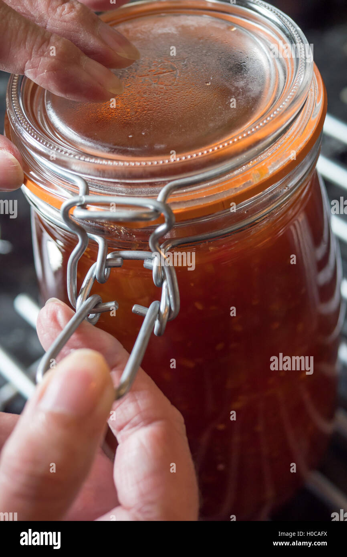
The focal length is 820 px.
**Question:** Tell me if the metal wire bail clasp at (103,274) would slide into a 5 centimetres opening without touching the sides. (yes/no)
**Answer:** yes

